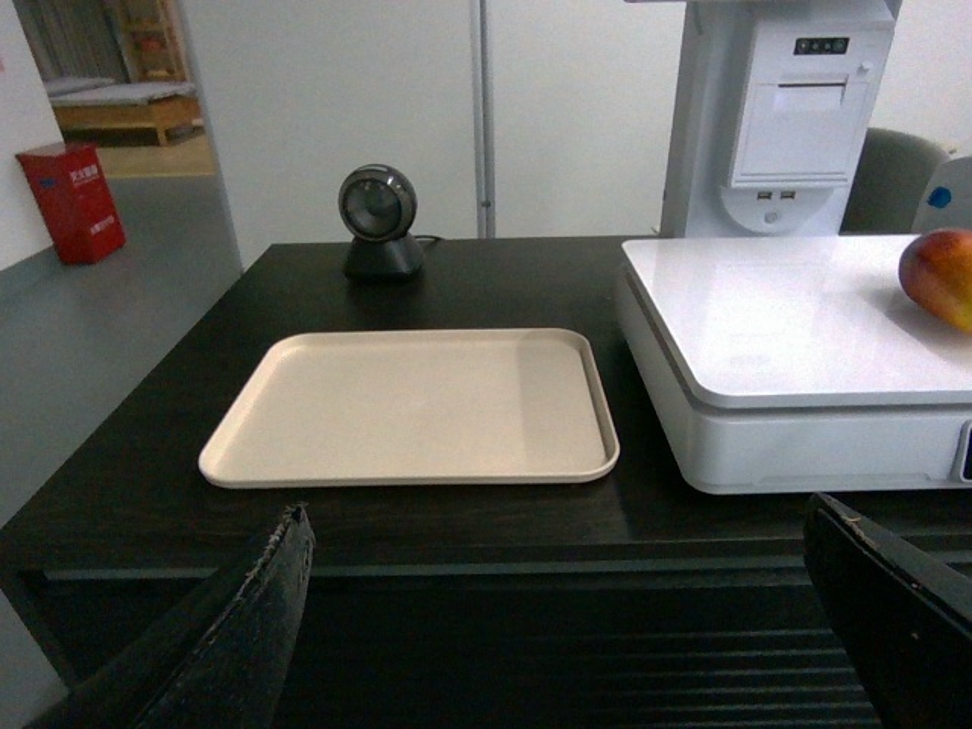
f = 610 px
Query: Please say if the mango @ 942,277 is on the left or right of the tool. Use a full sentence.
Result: To grasp the mango @ 942,277, the jaws have to slide right.
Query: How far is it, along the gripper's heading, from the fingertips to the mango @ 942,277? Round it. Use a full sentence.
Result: The forward offset of the mango @ 942,277 from the gripper's fingertips along the tool axis is 0.31 metres.
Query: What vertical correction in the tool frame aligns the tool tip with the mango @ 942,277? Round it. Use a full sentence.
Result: The up/down move of the end effector in its own frame that lines it up with the mango @ 942,277 is 0.08 metres down.
